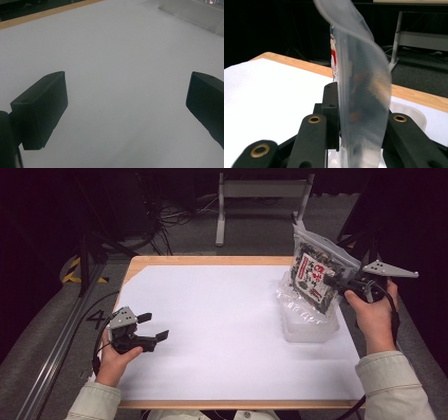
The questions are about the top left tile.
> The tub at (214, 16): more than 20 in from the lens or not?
no
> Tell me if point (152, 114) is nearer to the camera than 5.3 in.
no
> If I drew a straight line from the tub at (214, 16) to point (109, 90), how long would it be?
12.5 in or so.
